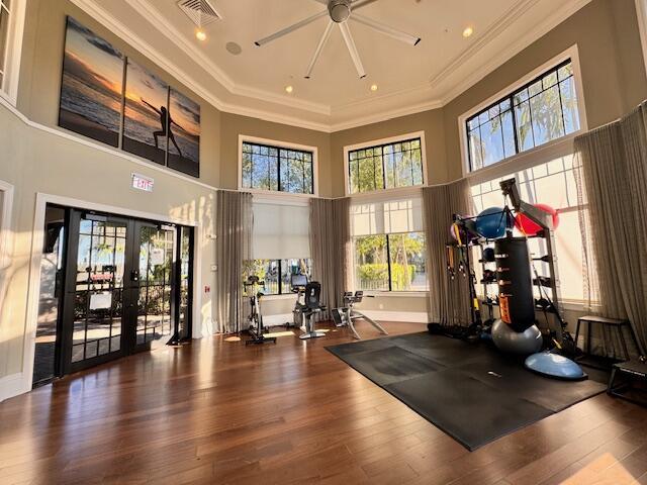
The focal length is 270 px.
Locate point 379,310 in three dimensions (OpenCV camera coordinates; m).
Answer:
(1.42, 1.73, 6.90)

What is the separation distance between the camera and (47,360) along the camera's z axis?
11.6 ft

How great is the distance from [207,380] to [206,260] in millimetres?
2898

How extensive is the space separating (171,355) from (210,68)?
5.55m

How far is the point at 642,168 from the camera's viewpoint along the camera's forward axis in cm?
339

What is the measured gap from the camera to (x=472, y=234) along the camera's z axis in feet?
16.6

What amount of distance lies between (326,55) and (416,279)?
207 inches

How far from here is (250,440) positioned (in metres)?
2.28

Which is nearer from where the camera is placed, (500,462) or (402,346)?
(500,462)

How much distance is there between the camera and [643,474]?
1803mm

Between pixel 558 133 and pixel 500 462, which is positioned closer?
pixel 500 462

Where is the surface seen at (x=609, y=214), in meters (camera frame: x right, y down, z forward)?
(3.92, -0.38, 3.74)

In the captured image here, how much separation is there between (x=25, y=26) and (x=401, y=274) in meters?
7.43

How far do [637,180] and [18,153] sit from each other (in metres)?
7.52

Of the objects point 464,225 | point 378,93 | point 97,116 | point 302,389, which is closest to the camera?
point 302,389

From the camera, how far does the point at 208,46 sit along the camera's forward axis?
5098mm

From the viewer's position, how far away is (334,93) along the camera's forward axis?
6562 millimetres

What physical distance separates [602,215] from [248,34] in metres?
6.33

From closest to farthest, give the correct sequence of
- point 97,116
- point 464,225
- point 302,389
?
point 302,389
point 97,116
point 464,225

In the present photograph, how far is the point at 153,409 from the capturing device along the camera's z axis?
2.79 m

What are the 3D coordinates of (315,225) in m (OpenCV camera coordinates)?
(-0.20, -0.43, 7.09)

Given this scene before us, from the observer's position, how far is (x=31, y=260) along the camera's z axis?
3.30 metres

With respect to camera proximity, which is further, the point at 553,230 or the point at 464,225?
the point at 464,225
